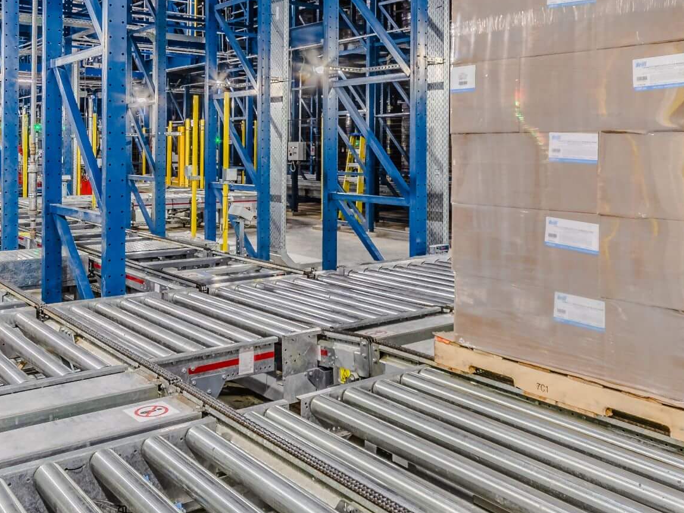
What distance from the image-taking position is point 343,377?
170 inches

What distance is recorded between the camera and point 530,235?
9.90 ft

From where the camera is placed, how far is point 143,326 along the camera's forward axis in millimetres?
4222

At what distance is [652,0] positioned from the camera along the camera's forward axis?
8.01ft

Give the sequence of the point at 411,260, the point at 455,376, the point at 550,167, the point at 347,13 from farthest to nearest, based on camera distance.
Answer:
the point at 347,13
the point at 411,260
the point at 455,376
the point at 550,167

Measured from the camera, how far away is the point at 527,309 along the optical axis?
3.10m

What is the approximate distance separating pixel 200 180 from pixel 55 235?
25.4ft

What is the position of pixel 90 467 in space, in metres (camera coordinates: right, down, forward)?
(-0.84, 0.69, 2.66)

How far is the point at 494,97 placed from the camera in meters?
3.08

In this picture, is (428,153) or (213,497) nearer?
(213,497)

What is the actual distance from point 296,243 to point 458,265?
10.6 metres

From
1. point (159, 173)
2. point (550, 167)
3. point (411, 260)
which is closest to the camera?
point (550, 167)

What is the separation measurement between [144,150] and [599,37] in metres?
12.4

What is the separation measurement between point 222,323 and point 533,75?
228 cm

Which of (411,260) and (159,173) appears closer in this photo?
(411,260)

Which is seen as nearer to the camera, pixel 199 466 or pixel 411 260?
pixel 199 466

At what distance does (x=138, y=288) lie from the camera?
668 cm

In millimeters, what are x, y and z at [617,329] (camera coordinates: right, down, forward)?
(1015, 253, 2773)

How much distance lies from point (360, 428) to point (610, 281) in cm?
109

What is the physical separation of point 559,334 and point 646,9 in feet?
4.20

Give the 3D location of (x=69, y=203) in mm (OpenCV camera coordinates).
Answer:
(-3871, -820, 10749)

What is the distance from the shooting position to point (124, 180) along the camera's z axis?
5355 millimetres

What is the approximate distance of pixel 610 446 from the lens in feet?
8.96
